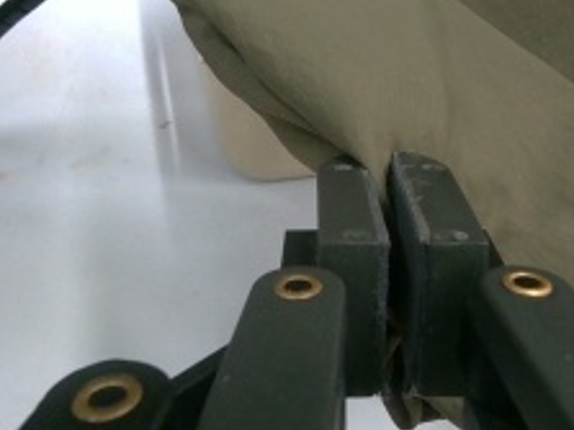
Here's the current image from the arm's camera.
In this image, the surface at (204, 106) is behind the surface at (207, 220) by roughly 5.3 cm.
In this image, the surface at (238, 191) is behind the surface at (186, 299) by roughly 4.5 cm.
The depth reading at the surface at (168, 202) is 32.9 cm.
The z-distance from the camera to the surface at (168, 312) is 28.9 cm.
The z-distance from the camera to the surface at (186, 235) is 31.7 cm.
